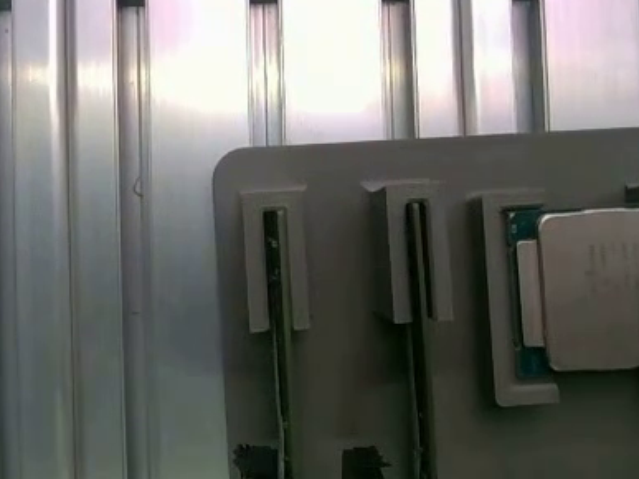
Operator: Work out how far point 73,357 is from the camera's viewpoint.
Robot: Point 73,357 lies at roughly 7 inches from the camera.
Operator: Could you work out the distance between point 514,332 and point 507,420?
Robot: From point 514,332 to point 507,420 it is 1 inch.
Operator: What's the distance from my viewpoint to point 476,301?
Robot: The camera depth at point 476,301 is 7 inches.
Operator: the depth at point 507,420?
Robot: Seen from the camera, point 507,420 lies at a depth of 7 inches.
Operator: How far is point 301,210 located from point 73,357?
Robot: The straight-line distance between point 301,210 and point 73,357 is 3 inches.
